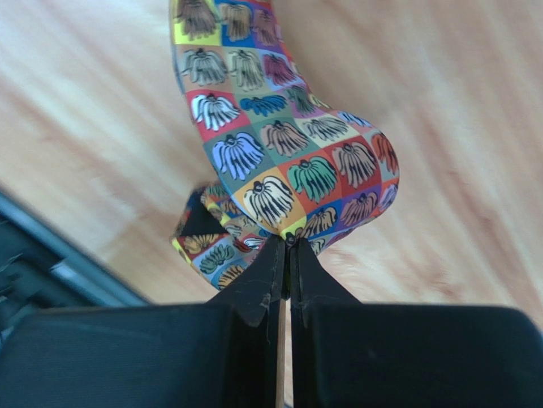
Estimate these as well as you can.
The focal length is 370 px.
Where along the depth axis is the surface at (46, 105), counting from the camera in millimetres? Return JSON.
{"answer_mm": 235}

whether the surface at (151, 356) is farther from the viewer than the surface at (136, 239)
Return JSON.
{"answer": false}

What distance separates the surface at (34, 216) from the camera in millimetres? Return JSON.
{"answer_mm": 273}

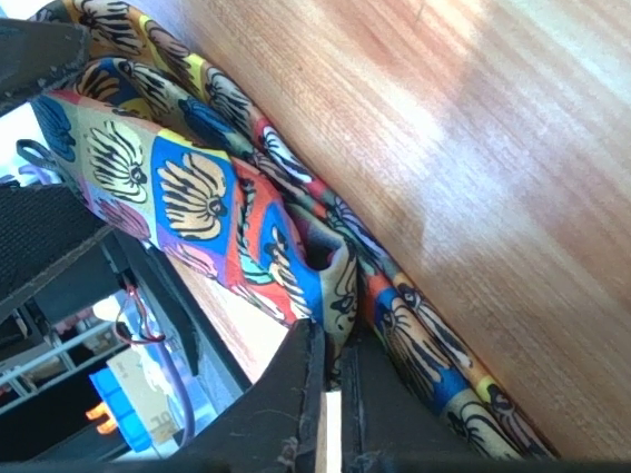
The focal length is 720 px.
Where along the depth axis is the surface at (466, 236), counting from the camera in millimetres? Return JSON.
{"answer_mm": 101}

whether the surface at (51, 299) is farther from the viewer than the surface at (450, 15)
Return JSON.
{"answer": true}

What distance separates the surface at (421, 8) from the camera in millimetres? Return JSON.
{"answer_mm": 85}

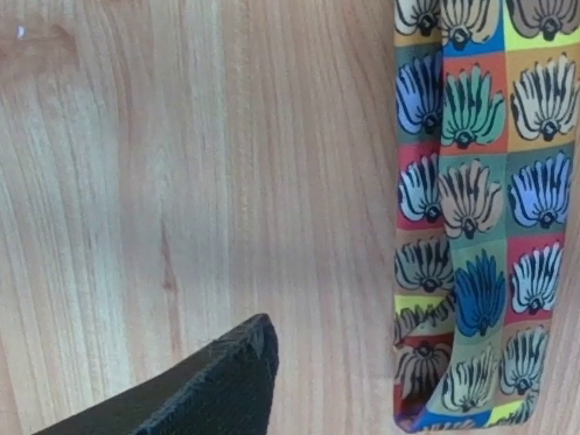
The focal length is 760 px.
Where along the depth axis is the surface at (495, 53), counting from the camera in millimetres? Return JSON.
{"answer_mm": 148}

whether the surface at (507, 97) is farther from the viewer than the surface at (240, 415)
Return JSON.
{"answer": true}

What distance separates the surface at (261, 68) from the camera in millimetres? Return JSON.
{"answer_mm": 183}

